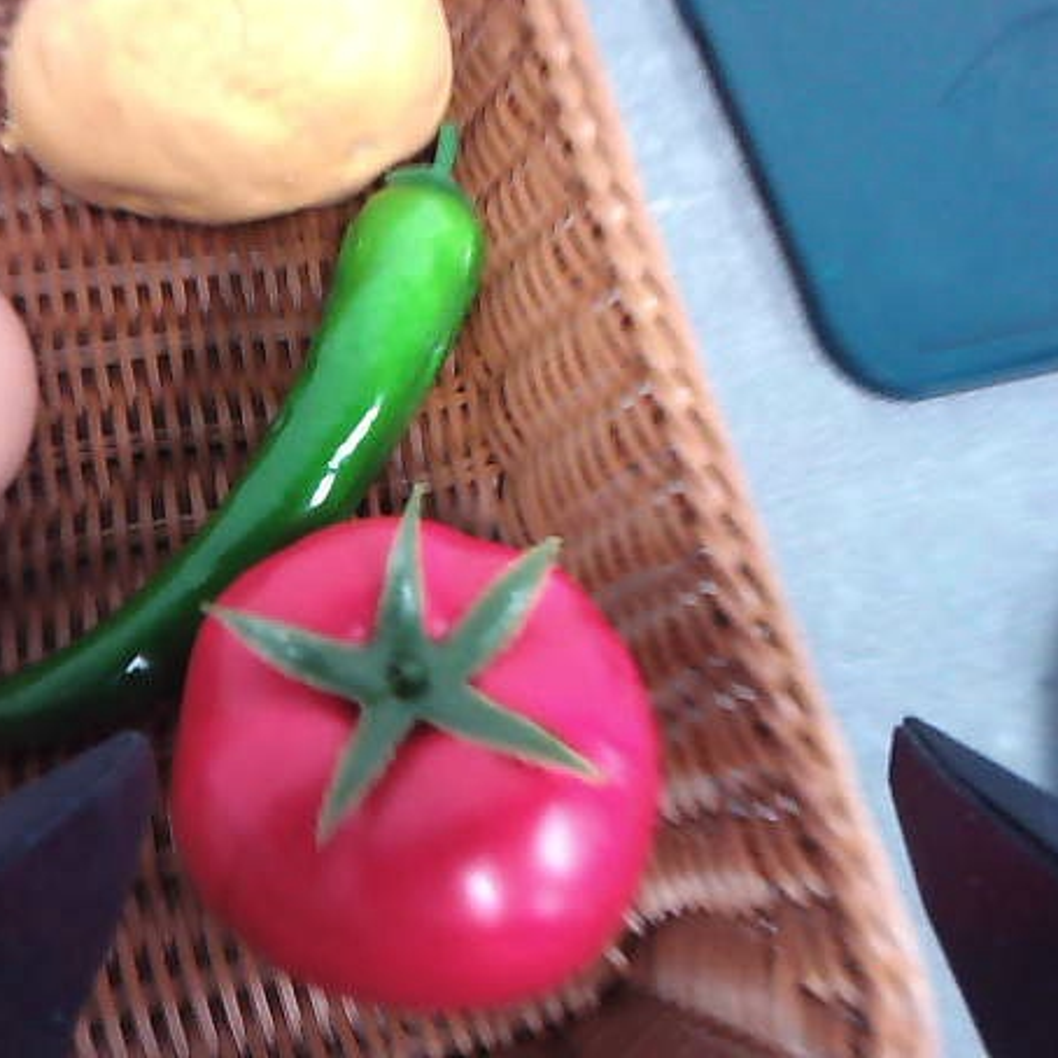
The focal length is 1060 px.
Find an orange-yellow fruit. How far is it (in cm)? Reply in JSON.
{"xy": [231, 68], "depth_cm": 20.5}
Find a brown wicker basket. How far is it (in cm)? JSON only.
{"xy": [695, 502], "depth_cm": 19.6}
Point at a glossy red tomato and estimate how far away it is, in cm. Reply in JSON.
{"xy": [418, 765], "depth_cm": 15.2}
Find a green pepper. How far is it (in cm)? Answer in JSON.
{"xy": [311, 439], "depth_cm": 21.1}
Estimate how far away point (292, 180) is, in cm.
22.5
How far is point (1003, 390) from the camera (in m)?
0.30
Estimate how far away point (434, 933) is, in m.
0.15
